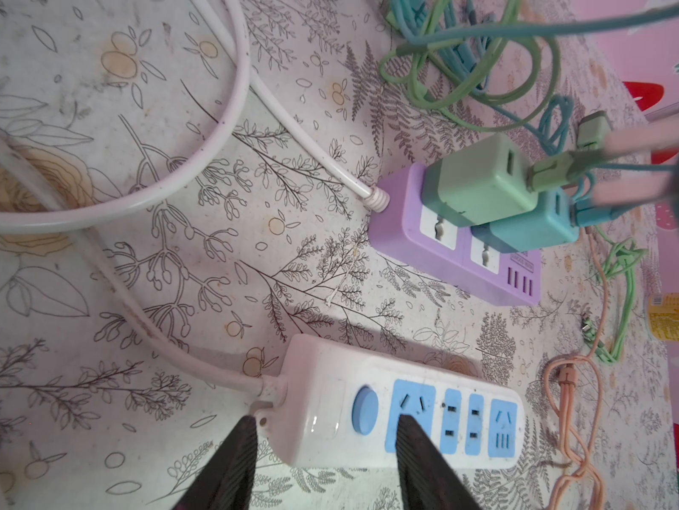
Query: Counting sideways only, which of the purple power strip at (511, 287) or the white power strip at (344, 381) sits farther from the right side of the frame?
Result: the white power strip
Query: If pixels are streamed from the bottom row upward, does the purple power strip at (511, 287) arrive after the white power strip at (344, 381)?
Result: yes
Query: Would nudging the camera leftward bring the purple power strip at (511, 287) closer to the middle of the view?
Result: no
